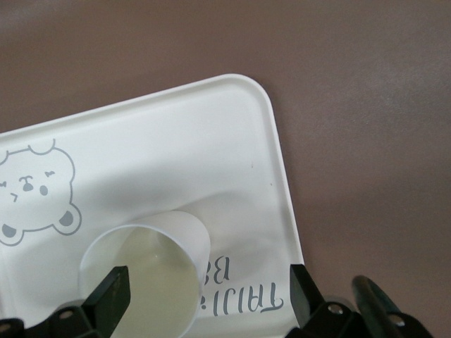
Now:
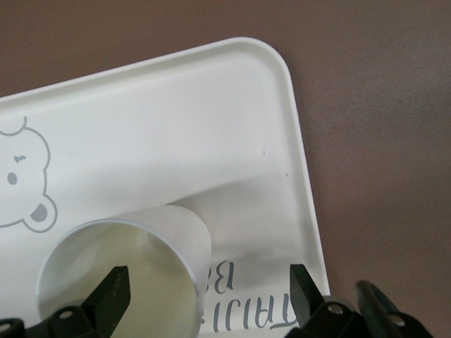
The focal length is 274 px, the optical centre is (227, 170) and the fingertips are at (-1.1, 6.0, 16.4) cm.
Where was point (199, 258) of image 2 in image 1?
[200, 254]
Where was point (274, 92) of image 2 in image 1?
[259, 117]
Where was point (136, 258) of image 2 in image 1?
[148, 256]
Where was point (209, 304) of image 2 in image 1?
[209, 293]
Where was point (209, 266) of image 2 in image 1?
[209, 260]
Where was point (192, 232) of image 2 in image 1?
[194, 232]
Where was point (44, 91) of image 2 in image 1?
[69, 118]
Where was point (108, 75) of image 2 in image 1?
[123, 105]
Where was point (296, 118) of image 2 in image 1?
[277, 138]
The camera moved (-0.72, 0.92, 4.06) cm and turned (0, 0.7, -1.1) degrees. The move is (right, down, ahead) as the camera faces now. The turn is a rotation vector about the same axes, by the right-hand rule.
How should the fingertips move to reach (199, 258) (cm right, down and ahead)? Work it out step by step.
Match in image 1: (200, 254)
Lens distortion: small
Without the rotation = (200, 254) rotated by (0, -0.7, 1.1) degrees = (195, 254)
Disparity in x = 195 - 199 = -4 px, too small to triangulate
Depth by eye ≈ 14.5 cm
Right of the camera = (x - centre x) × depth / focal length = (199 - 227) × 14.5 / 274 = -1.5 cm
Down from the camera = (y - centre y) × depth / focal length = (258 - 170) × 14.5 / 274 = 4.7 cm
Offset = (right, down, depth) - fingertips = (-1.5, 4.7, 14.5) - (-1.1, 6.0, 16.4) = (-0.4, -1.3, -1.9) cm
Between the fingers? maybe
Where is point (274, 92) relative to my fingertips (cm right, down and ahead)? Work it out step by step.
Match in image 1: (259, 117)
Lens distortion: small
Without the rotation = (259, 117) rotated by (0, -0.7, 1.1) degrees = (257, 118)
Disparity in y = 118 - 92 = 26 px
Pixels from centre = 118 - 170 = -52 px
Depth = (focal length × move down - pixels from centre × move ahead) / disparity = (274 × 0.92 - (-52) × 4.06) / 26 = (252.08 - (-211.12)) / 26 = 463.2 / 26 = 17.8 cm
Right of the camera = (x - centre x) × depth / focal length = (274 - 227) × 17.8 / 274 = 3.1 cm
Down from the camera = (y - centre y) × depth / focal length = (92 - 170) × 17.8 / 274 = -5.1 cm
Offset = (right, down, depth) - fingertips = (3.1, -5.1, 17.8) - (-1.1, 6.0, 16.4) = (4.2, -11.1, 1.4) cm
Between the fingers? no
